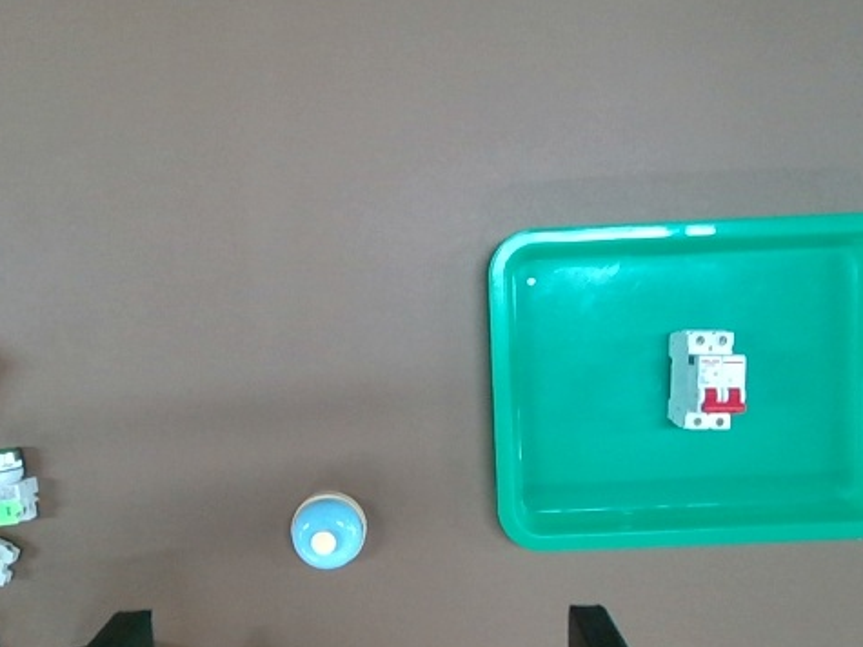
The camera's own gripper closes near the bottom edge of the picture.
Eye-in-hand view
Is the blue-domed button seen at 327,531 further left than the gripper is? Yes.
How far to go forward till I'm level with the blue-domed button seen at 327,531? Roughly 40.4 cm.
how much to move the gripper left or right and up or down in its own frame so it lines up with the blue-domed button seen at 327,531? 5.1 cm left / 12.5 cm down.
